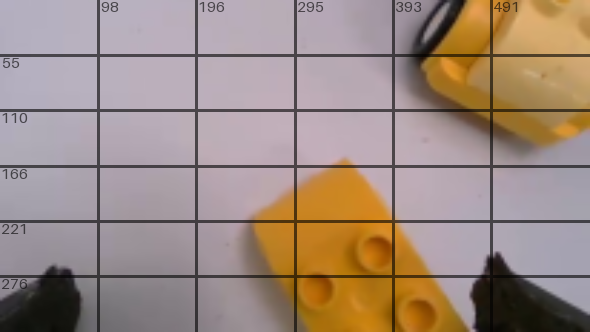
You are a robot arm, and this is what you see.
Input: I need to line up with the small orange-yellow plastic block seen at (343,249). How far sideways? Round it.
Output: Right by 0.02 m.
